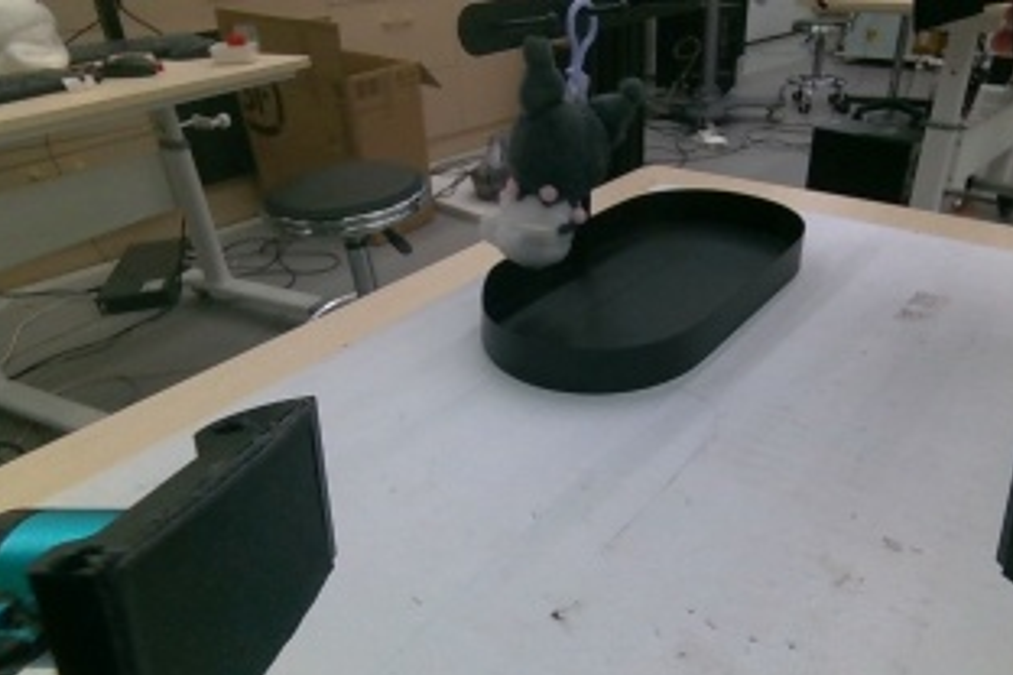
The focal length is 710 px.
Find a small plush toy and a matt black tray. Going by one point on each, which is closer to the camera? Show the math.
Small plush toy: pixel (573, 128), depth ≈ 42.6 cm
Matt black tray: pixel (612, 319), depth ≈ 47.3 cm
Comparison: 42.6 < 47.3
Closer: small plush toy
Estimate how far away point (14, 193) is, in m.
1.469
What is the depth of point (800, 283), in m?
0.515
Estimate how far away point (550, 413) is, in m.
0.387
